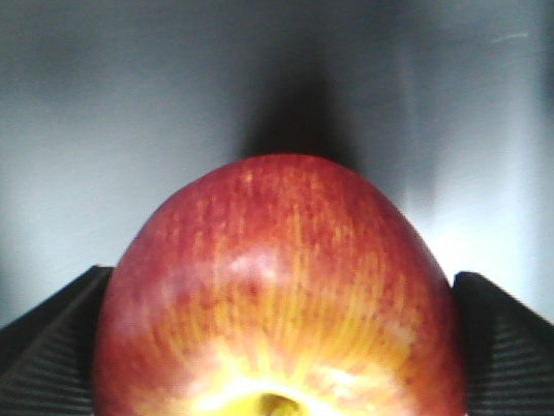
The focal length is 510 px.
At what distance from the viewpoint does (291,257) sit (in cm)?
8.7

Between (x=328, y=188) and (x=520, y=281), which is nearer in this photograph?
(x=328, y=188)

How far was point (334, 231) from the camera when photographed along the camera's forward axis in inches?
3.59

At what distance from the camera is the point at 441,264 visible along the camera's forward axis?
0.553ft

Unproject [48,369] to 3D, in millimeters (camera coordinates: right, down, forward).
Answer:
(-38, 27, 89)

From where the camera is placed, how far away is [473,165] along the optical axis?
154mm

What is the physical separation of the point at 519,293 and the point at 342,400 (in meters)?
0.107

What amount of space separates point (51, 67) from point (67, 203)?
0.140 feet

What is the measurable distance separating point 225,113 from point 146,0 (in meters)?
0.037

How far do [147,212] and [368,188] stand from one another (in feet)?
0.287

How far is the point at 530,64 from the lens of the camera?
0.465 feet

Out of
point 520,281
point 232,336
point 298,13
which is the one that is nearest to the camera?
point 232,336

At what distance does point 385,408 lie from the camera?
88 mm

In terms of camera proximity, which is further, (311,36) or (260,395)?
(311,36)

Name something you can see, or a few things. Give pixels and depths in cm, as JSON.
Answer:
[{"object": "held apple", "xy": [279, 304], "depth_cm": 8.4}]

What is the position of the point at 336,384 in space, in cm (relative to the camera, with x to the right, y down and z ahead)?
(1.0, 2.9, 8.6)

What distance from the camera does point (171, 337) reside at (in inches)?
3.41

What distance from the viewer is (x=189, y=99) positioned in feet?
0.495
